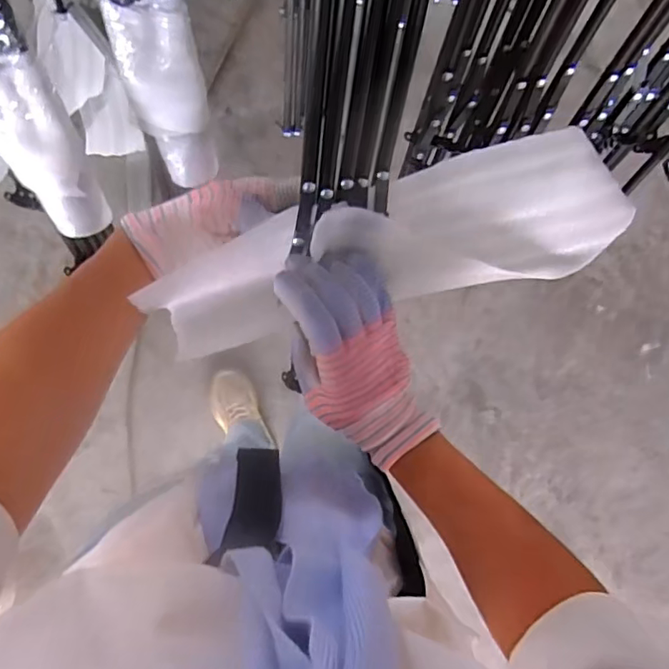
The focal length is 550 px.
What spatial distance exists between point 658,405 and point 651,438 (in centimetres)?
8.4

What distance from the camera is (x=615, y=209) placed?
1.464ft

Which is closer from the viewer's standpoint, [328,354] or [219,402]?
[328,354]

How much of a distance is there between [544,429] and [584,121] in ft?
3.122

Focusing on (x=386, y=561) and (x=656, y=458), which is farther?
(x=656, y=458)

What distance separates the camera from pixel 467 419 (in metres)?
1.245

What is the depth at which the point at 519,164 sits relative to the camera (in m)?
0.412

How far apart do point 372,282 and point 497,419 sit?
1.049m

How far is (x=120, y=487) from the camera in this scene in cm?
125.8

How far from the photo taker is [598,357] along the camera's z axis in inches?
52.48

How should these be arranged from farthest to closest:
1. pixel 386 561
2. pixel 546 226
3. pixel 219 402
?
pixel 219 402
pixel 546 226
pixel 386 561

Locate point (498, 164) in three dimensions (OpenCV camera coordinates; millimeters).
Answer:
(121, -125, 406)

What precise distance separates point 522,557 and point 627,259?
3.873ft

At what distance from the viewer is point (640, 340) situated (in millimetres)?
1352

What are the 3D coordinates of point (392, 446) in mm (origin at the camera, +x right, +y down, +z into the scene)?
(42, 81, 401)

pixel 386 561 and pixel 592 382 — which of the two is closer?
pixel 386 561

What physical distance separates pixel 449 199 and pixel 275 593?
288 millimetres

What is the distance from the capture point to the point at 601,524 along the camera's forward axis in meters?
1.306

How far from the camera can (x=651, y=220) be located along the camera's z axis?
1.327 m

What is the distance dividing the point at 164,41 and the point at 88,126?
2.909ft

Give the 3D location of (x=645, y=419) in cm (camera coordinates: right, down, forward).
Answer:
(75.2, 20.6, 133.3)

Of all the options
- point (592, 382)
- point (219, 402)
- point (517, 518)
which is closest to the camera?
point (517, 518)

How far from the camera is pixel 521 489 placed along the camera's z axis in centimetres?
125.1
